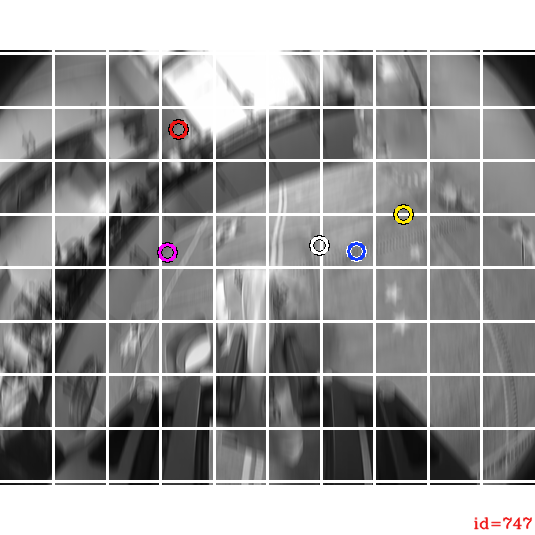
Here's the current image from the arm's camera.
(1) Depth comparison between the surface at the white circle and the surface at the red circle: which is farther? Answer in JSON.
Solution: {"result": "surface at the red circle"}
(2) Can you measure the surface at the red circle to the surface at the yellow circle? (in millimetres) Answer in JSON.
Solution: {"result_mm": 2150}
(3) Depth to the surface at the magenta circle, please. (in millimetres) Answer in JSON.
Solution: {"result_mm": 494}
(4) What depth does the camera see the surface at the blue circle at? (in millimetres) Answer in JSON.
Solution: {"result_mm": 214}
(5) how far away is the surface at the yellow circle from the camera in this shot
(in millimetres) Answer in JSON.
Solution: {"result_mm": 216}
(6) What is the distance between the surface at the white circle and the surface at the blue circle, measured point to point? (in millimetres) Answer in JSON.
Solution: {"result_mm": 48}
